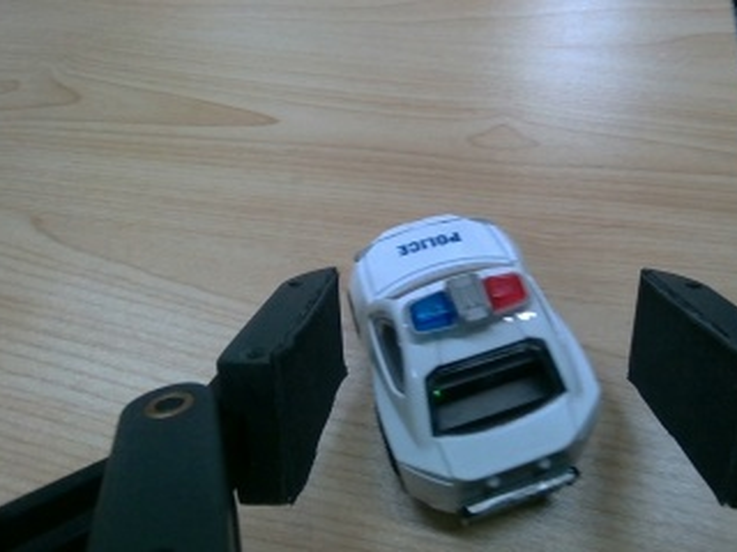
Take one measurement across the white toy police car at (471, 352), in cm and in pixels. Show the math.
True size ≈ 6.4 cm
Edges: (428, 218), (520, 501)
Apparent size = √((520 - 428)² + (501 - 218)²) = 298 px
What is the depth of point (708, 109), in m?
0.163
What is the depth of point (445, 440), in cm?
8.3
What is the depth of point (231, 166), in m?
0.153
